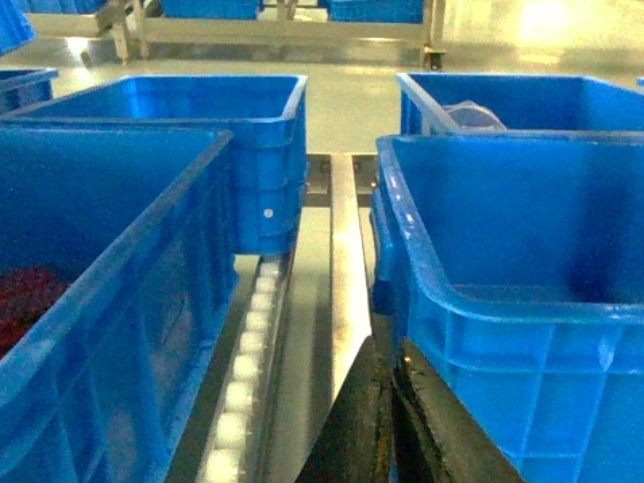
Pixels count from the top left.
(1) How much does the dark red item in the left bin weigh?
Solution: The photo can't show how much it weighs.
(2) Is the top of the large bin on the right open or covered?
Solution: Open
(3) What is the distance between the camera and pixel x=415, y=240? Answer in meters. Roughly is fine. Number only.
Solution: 0.28
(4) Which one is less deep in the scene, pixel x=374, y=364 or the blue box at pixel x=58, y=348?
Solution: pixel x=374, y=364
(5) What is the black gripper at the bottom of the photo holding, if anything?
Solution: It doesn't appear to be holding anything.
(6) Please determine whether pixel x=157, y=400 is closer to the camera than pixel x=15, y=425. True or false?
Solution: false
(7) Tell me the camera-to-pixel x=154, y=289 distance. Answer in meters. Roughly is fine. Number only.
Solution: 0.33
